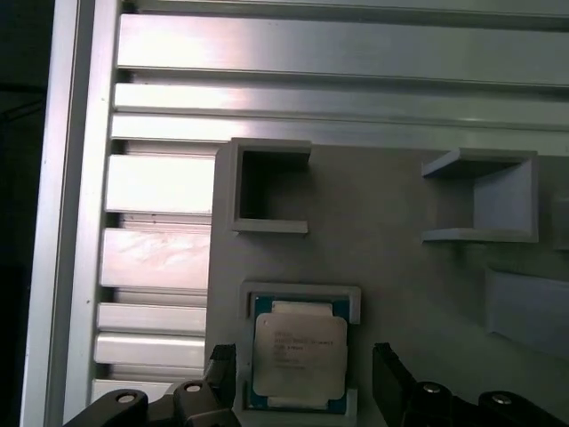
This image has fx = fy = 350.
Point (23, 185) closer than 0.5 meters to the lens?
No
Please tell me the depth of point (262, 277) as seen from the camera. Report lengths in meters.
It's about 0.180 meters away.
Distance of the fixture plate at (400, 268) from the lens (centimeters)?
About 18.0 centimeters.
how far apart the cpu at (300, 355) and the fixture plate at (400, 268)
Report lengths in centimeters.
Approximately 6.7 centimeters.
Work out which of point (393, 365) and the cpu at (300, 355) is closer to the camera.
Point (393, 365), it seems.
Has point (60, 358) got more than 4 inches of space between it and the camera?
Yes
